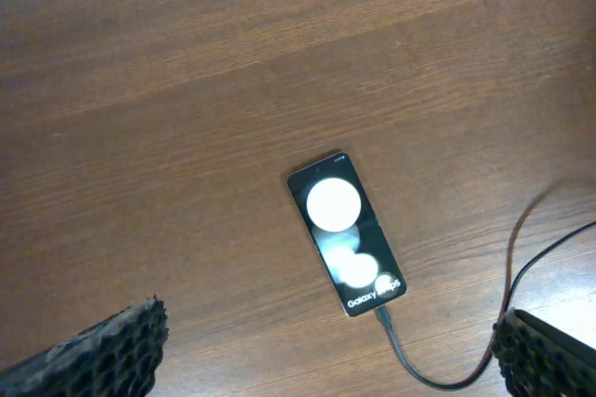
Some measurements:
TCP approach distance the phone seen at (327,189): 273 mm
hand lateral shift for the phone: 12 mm left
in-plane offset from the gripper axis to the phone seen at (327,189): 12 mm left / 84 mm down
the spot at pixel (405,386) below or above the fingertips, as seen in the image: below
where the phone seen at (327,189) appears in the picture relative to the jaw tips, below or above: above
